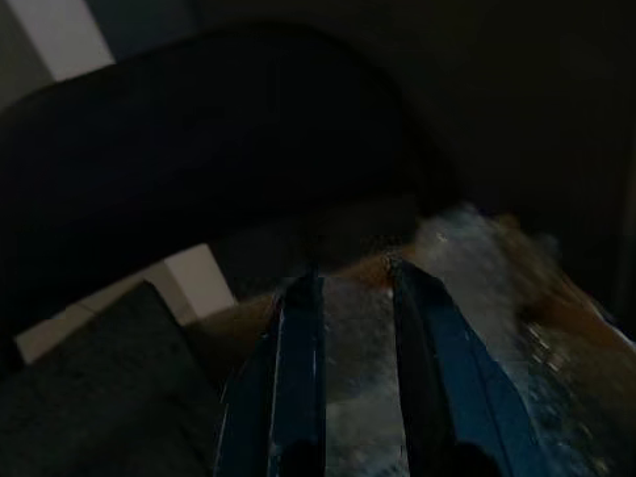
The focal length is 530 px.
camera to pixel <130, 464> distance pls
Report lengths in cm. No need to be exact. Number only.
34

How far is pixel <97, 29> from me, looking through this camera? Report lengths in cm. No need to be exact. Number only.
55

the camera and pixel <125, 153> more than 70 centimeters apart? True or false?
false

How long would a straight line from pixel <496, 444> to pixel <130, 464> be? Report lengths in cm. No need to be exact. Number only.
33

